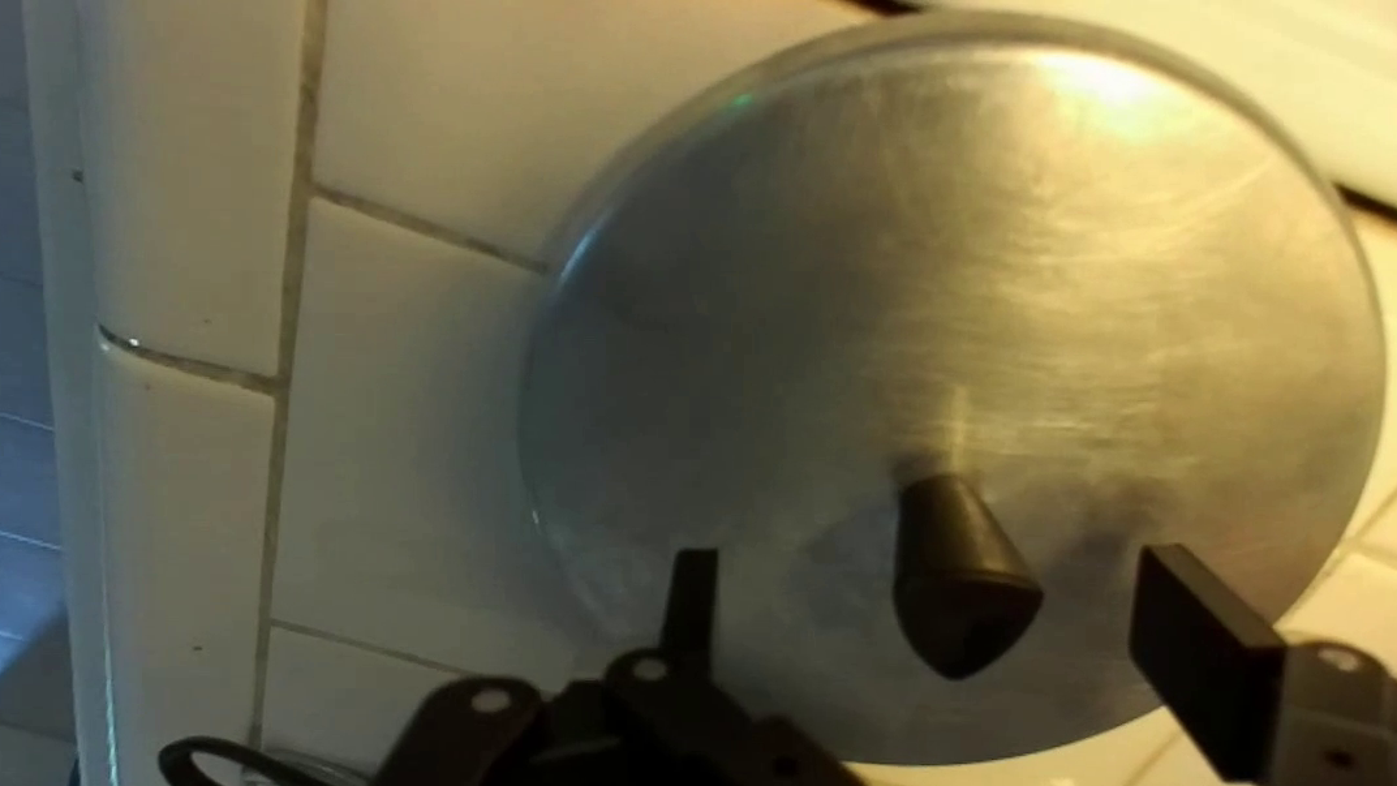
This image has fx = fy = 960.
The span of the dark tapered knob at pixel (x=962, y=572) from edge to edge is 2.0cm.
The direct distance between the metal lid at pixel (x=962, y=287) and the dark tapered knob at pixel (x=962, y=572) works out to 4.4cm.
